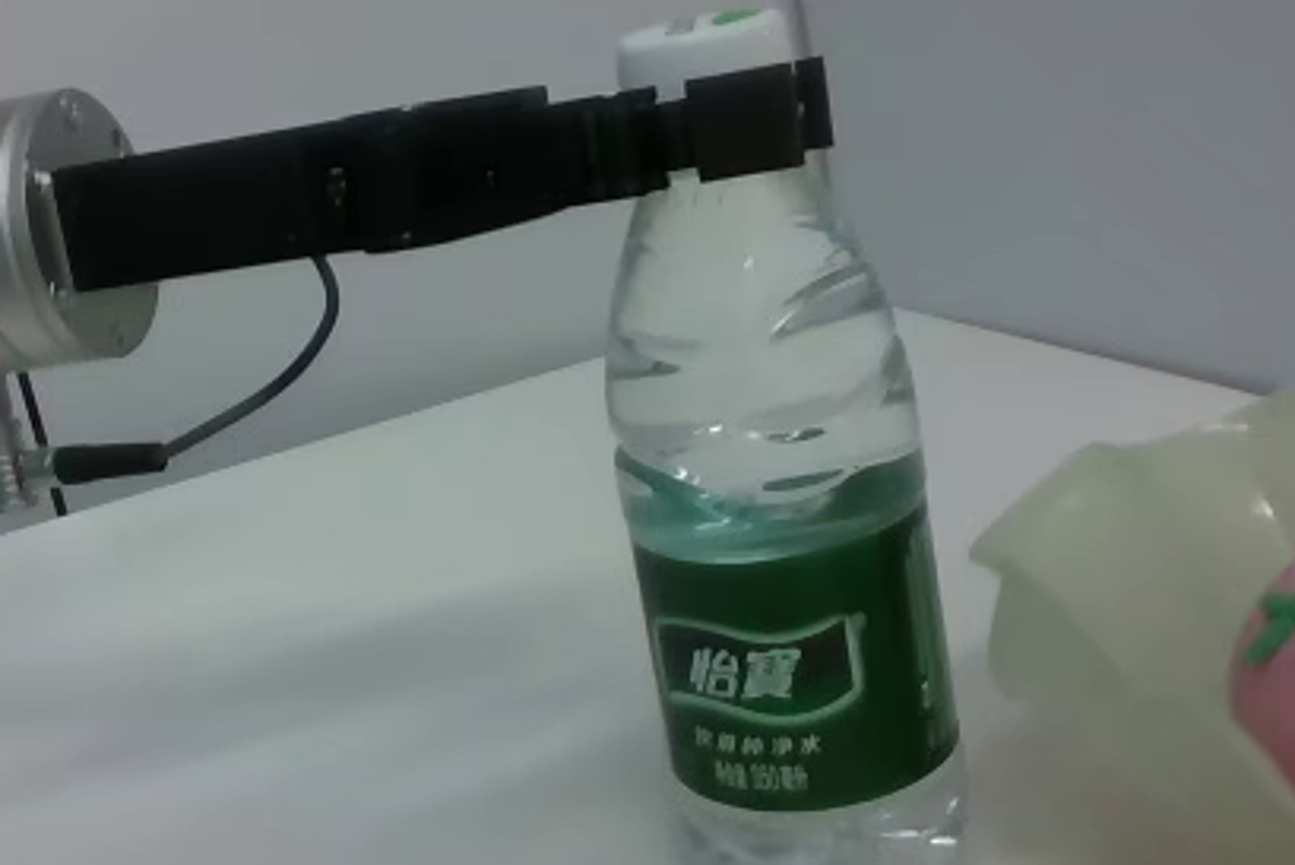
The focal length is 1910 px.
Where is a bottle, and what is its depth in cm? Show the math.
Pixel: (761, 384)
Opposite edges: (636, 563), (925, 523)
Size in the image = √((925 - 636)² + (563 - 523)²) = 292 px
Actual size ≈ 5.6 cm
Distance from the camera = focal length · actual size / size in the image = 1910 · 5.6 / 292 = 36.6 cm
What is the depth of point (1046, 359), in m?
0.711
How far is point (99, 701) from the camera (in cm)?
56.8
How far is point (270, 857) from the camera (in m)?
0.457
